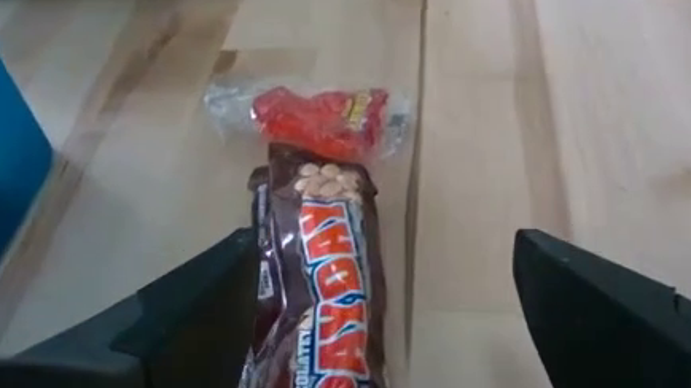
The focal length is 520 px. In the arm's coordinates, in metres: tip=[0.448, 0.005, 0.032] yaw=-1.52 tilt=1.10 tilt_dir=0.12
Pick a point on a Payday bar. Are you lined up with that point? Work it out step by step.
Payday bar: pixel (319, 287)
Spot straight below the gripper: (399, 322)
Gap right in the image ≈ -0.017 m
Gap up in the image ≈ 0.001 m
Image right, in the arm's axes = (cos(yaw), sin(yaw)) = (cos(-1.52), sin(-1.52)) = (0.051, -0.999)
Image up, in the arm's axes = (-sin(yaw), cos(yaw)) = (0.999, 0.051)
Move = gap right × image right + gap up × image up = -0.017 × (0.051, -0.999) + 0.001 × (0.999, 0.051) = (0.000, 0.017) m
Target = tip + move = (0.448, 0.005) + (0.000, 0.017) = (0.448, 0.022) m
Length of the move = √(0.000² + 0.017²) = 0.017 m
Lined up (within 0.02 m)? 0.017 < 0.02, so yes
